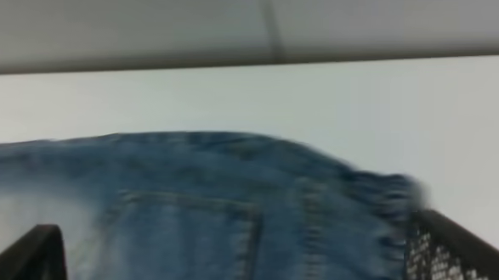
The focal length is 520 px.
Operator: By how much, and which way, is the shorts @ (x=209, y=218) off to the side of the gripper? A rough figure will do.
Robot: left by 9 mm
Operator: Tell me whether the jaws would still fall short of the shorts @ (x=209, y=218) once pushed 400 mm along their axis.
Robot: no
